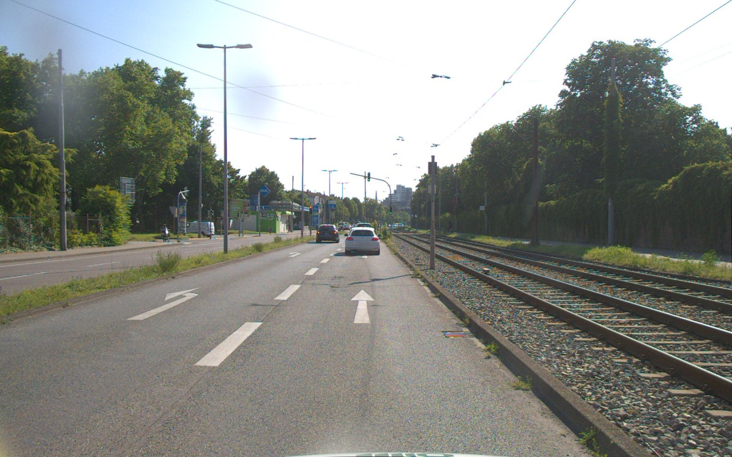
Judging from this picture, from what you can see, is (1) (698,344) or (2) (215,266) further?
(2) (215,266)

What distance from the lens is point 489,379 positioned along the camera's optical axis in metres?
6.20

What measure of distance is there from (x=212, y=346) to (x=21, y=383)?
2.23m

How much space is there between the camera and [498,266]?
2212 centimetres

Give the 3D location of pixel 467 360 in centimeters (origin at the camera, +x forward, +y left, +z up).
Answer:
(711, -111, -150)

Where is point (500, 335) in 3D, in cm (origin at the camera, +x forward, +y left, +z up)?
(812, -170, -139)

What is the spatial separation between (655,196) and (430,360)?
89.2 feet

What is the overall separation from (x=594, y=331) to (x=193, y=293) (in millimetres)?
8430

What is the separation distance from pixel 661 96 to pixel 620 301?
38170 mm

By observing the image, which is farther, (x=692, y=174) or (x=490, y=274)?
(x=692, y=174)

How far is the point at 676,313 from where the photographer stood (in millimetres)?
10453

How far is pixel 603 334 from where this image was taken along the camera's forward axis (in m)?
8.11

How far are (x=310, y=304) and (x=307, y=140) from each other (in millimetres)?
43604

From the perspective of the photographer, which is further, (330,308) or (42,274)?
(42,274)

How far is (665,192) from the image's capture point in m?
29.6

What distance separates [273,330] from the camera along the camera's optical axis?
357 inches

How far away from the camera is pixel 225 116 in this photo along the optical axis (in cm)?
2628

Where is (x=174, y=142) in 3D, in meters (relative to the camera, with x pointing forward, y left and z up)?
(75.13, 24.12, 9.57)

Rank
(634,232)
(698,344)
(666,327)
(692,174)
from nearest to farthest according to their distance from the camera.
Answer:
(698,344)
(666,327)
(692,174)
(634,232)

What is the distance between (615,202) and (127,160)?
178 ft

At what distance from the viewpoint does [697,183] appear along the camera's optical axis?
26908 millimetres

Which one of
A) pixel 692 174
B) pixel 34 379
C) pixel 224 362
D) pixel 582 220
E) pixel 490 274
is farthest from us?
pixel 582 220

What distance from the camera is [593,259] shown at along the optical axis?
80.3 feet
